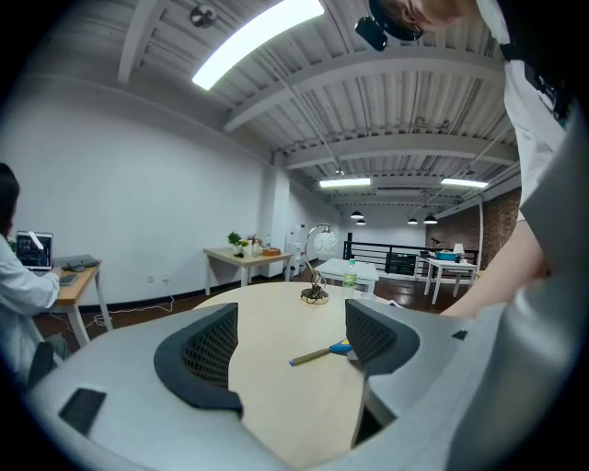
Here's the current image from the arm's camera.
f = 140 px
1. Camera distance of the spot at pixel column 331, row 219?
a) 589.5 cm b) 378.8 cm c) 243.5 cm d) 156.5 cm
a)
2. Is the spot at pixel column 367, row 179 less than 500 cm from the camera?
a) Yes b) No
a)
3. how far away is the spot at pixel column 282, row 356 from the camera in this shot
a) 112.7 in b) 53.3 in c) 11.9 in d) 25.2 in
c)
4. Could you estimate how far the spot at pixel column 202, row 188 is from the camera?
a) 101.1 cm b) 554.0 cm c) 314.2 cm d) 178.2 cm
d)
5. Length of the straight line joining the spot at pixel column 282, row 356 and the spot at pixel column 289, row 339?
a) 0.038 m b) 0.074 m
b)
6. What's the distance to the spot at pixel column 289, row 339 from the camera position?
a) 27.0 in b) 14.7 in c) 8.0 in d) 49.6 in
b)
